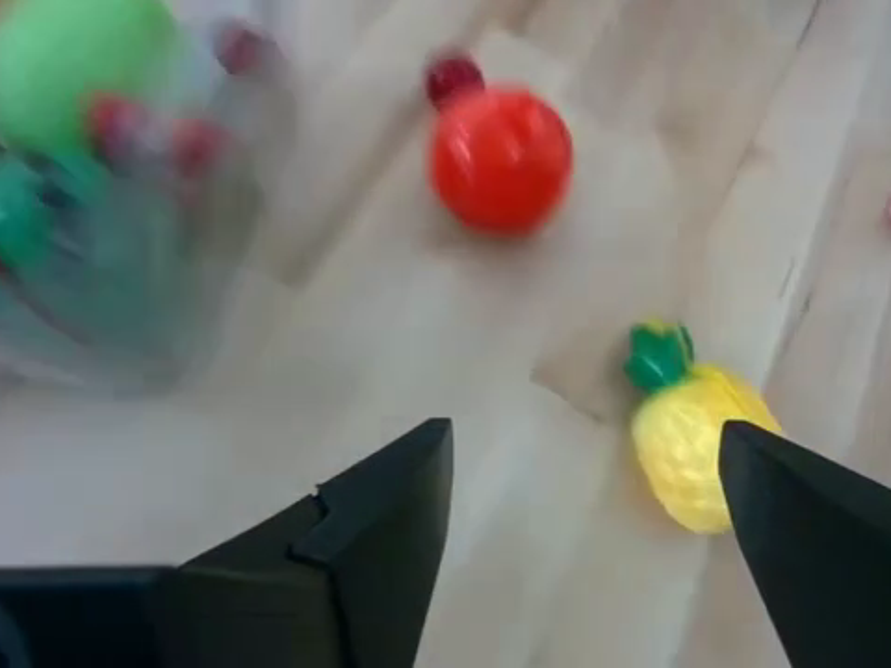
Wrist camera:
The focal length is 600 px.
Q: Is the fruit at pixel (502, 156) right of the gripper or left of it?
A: left
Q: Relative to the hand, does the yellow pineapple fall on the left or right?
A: right
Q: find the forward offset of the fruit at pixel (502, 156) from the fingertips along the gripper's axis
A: roughly 4.7 inches
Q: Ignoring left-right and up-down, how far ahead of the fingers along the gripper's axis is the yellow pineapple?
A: roughly 3.3 inches
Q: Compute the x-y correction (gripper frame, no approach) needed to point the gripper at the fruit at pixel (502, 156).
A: left: 0.9 inches and up: 1.7 inches
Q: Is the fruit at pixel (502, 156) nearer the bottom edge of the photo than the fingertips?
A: no
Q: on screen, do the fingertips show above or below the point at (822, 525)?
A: above
